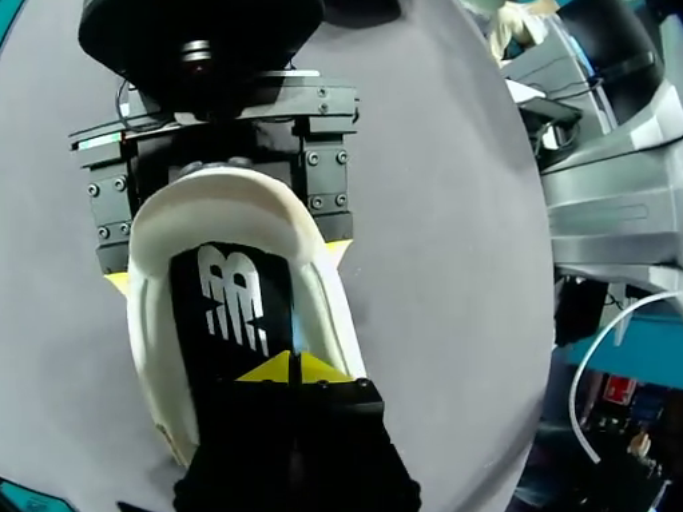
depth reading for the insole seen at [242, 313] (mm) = 126
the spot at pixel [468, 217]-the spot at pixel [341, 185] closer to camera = spot at pixel [341, 185]
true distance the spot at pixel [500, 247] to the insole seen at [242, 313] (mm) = 243
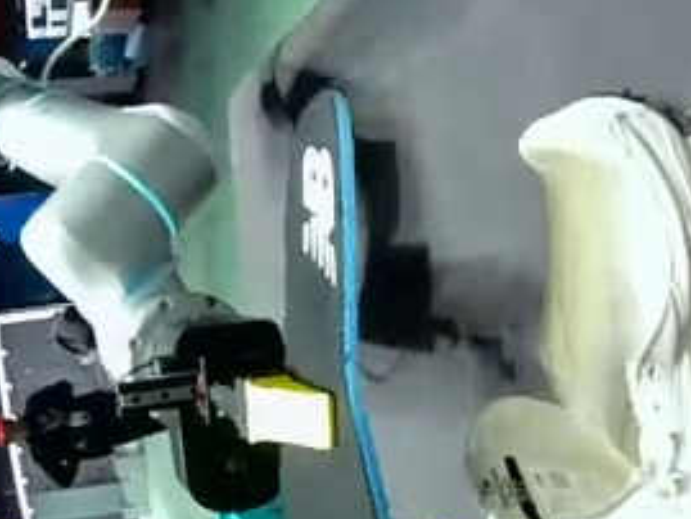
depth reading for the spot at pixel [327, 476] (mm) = 197
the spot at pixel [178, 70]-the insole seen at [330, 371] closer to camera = insole seen at [330, 371]
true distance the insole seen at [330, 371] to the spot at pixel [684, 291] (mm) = 149
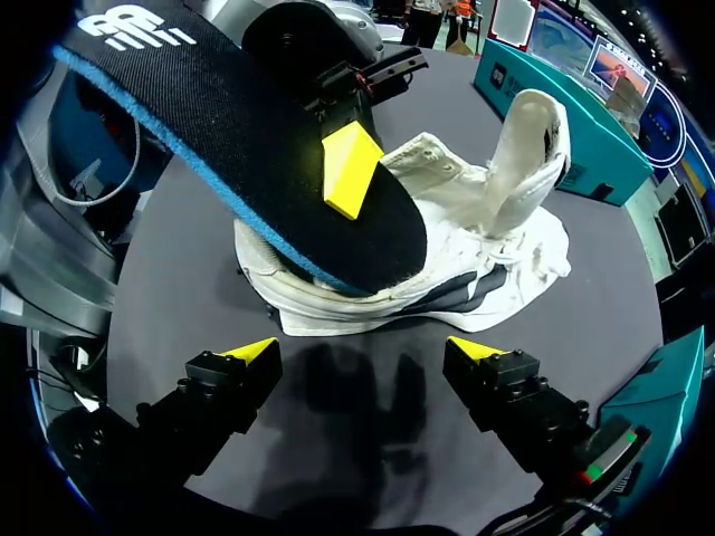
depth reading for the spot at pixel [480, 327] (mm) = 177
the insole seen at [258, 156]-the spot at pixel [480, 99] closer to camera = insole seen at [258, 156]
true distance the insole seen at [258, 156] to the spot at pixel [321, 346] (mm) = 155
